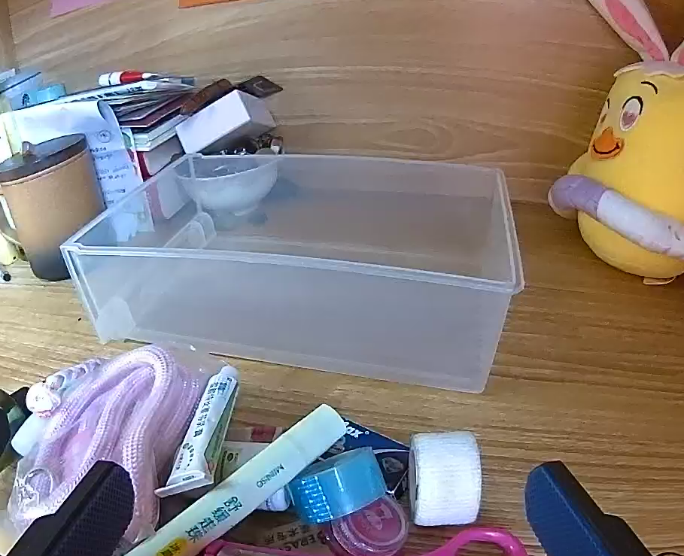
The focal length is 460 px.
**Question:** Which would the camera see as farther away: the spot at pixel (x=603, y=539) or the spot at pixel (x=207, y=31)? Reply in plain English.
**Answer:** The spot at pixel (x=207, y=31) is further away.

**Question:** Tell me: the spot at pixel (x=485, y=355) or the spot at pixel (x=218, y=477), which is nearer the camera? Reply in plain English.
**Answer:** Closer: the spot at pixel (x=218, y=477)

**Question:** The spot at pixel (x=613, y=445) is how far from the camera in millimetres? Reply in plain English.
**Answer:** It's 202 mm away.

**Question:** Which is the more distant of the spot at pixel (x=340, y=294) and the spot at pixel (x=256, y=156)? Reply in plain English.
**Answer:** That's the spot at pixel (x=256, y=156).

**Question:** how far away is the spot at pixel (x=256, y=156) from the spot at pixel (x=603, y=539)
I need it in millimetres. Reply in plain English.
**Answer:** Just about 351 mm.

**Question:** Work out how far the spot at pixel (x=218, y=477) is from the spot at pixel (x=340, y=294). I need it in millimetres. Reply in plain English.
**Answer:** 102 mm

